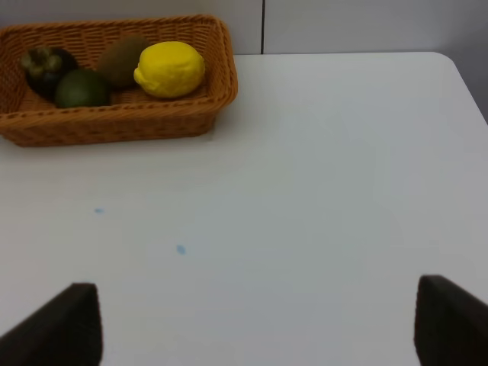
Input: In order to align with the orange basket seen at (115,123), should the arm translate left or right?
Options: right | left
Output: left
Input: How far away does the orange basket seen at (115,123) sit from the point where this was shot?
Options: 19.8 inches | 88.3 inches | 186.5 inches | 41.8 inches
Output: 19.8 inches
